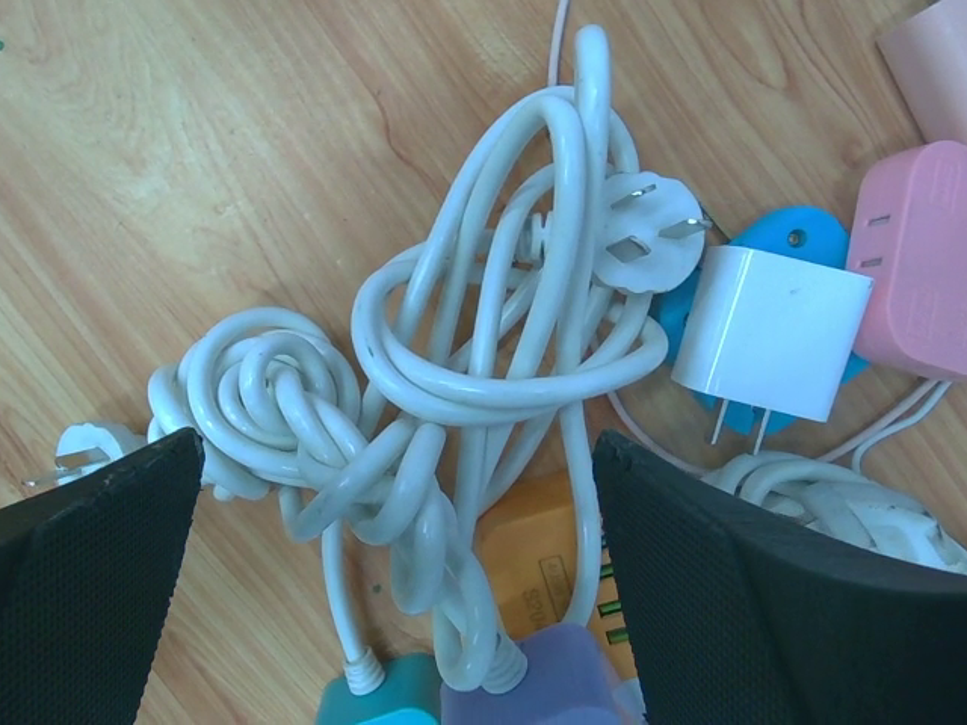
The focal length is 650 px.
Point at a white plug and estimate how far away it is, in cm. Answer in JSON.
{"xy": [777, 313], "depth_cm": 17.6}
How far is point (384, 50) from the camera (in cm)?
21.6
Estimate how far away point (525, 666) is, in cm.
17.2
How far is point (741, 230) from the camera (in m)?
0.216
